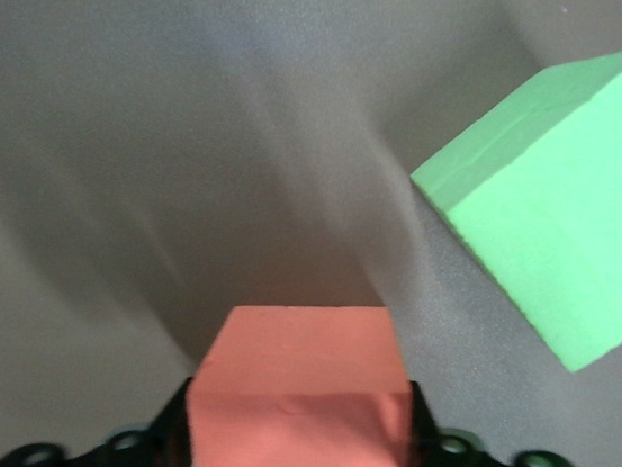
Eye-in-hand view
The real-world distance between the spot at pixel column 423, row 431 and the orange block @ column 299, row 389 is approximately four centimetres.
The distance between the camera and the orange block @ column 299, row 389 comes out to eleven centimetres.
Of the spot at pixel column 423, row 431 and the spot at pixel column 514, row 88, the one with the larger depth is the spot at pixel column 514, row 88.
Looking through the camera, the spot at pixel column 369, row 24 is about fifteen centimetres away.
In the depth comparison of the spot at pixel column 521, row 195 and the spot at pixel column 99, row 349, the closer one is the spot at pixel column 521, row 195.
